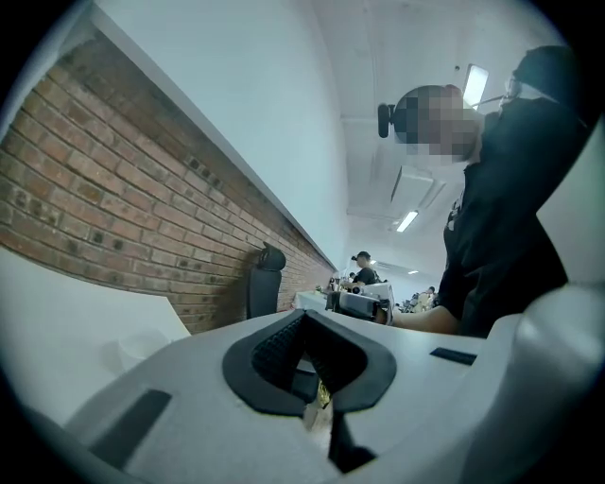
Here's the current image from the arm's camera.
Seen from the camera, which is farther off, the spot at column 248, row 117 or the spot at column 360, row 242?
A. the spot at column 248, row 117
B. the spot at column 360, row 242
B
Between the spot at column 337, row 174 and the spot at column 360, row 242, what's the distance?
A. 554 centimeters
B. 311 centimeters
B
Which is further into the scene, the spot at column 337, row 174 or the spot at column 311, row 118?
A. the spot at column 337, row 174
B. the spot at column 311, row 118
A
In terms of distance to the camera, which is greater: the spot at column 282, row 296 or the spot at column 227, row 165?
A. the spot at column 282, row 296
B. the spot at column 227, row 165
A
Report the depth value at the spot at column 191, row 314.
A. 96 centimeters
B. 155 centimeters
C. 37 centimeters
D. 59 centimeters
D
